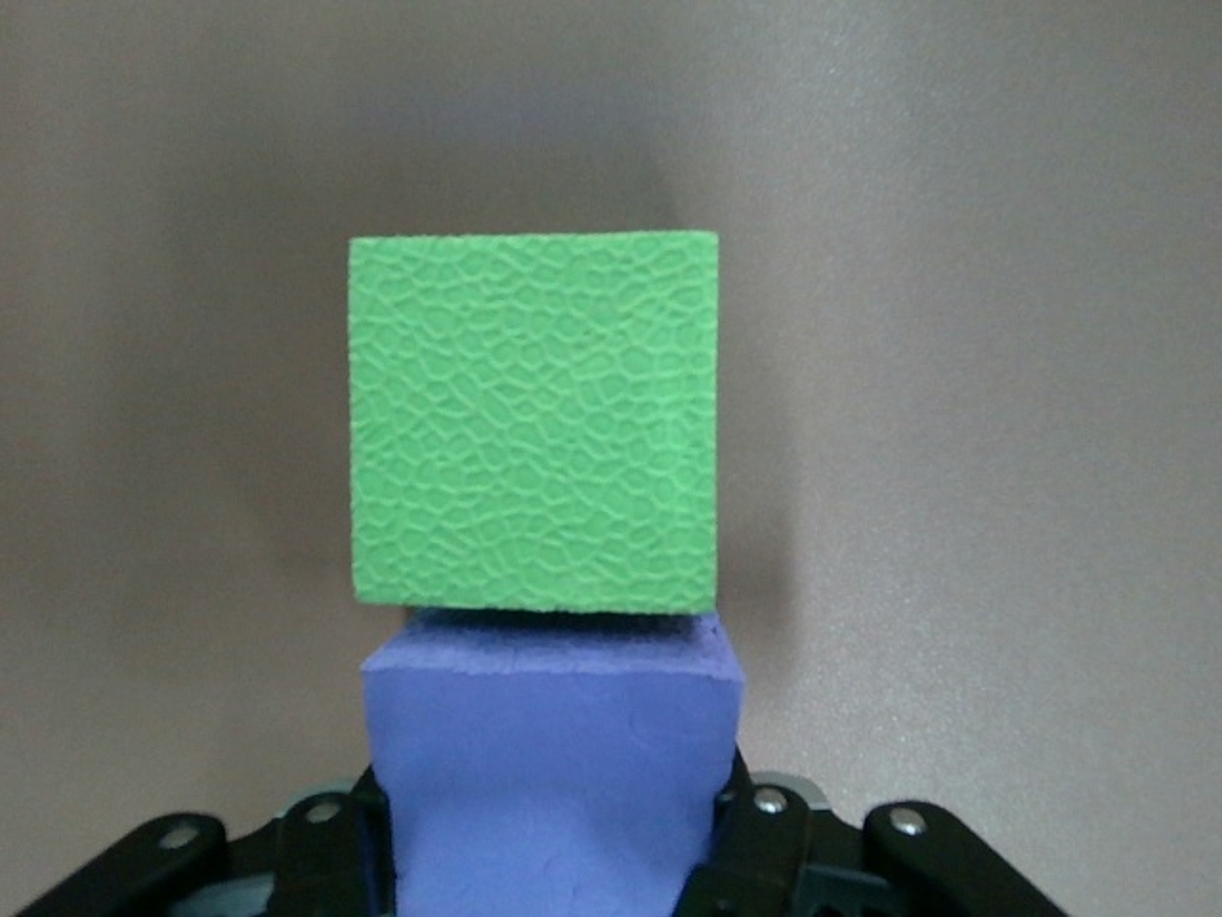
the green block located at (537, 371) grasp width = 6.0 centimeters
the green block located at (537, 371) distance from viewpoint = 11.9 centimeters
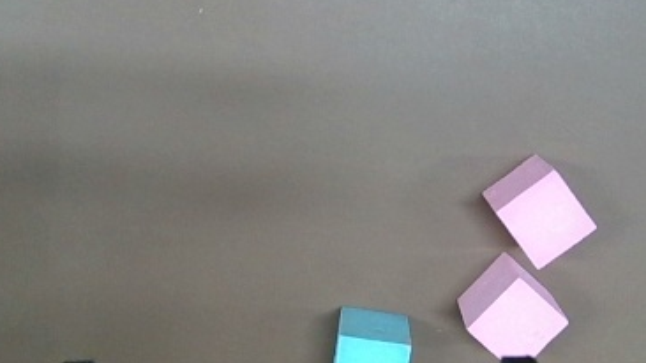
the pink block located at (532, 200) grasp width = 5.8 centimeters
the pink block located at (532, 200) distance from viewpoint = 54.6 centimeters
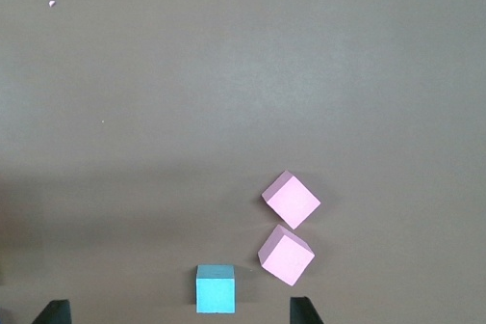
the blue block located at (216, 283) grasp width = 6.2 centimeters
the blue block located at (216, 283) distance from viewpoint = 59.4 centimeters
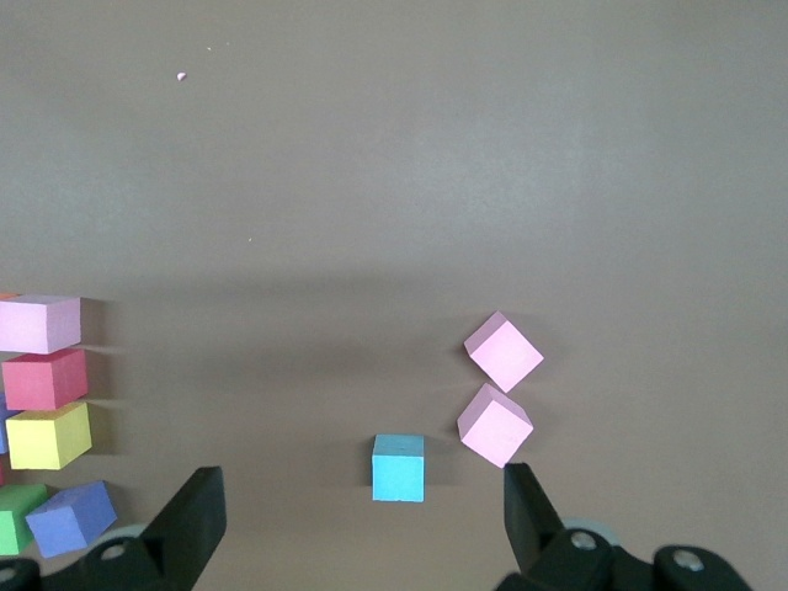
the blue block located at (398, 454) distance from viewpoint = 56.4 centimeters
